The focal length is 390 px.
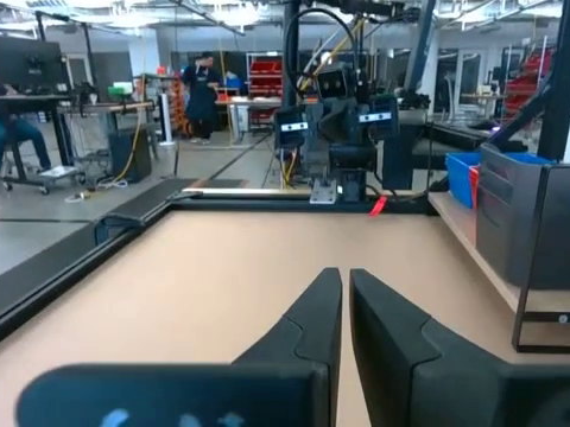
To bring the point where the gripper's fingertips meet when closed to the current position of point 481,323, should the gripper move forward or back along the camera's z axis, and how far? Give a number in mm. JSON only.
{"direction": "forward", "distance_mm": 267}

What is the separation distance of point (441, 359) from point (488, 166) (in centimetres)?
42.7

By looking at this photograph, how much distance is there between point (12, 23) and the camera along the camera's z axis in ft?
12.636

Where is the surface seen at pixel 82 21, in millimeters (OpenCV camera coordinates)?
(-1934, -1842, 3819)

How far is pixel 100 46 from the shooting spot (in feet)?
12.948

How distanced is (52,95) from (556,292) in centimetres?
410.7

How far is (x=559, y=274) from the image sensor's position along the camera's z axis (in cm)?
35.0

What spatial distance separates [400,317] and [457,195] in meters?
0.638

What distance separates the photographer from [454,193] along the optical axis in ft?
2.178

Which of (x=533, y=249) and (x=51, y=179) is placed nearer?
(x=533, y=249)

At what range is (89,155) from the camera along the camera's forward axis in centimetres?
374.7

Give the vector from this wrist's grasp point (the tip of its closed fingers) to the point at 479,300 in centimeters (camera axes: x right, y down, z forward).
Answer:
(20.2, 7.8, 30.8)

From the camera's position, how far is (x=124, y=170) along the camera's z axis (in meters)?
3.471

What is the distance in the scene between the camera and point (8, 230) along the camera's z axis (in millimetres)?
2407

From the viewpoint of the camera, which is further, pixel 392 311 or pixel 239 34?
pixel 239 34

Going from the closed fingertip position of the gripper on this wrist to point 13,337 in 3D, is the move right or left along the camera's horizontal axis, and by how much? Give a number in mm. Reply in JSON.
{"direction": "left", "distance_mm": 280}

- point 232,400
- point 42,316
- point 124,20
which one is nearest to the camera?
point 232,400

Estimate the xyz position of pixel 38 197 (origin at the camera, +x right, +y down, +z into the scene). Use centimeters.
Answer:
(-178.3, -11.6, 290.2)

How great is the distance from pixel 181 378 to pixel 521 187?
396 millimetres

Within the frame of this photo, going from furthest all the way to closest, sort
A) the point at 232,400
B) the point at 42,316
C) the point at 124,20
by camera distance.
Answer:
1. the point at 124,20
2. the point at 42,316
3. the point at 232,400

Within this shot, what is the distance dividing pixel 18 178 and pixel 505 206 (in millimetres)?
3710

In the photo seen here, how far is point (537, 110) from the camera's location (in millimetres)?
667

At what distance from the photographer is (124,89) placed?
12.909 ft

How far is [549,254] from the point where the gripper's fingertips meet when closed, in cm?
33.1

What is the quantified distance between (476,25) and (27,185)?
402.0 cm

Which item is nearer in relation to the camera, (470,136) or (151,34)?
(470,136)

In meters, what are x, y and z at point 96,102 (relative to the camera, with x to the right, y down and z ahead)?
(-1.840, -1.091, 3.902)
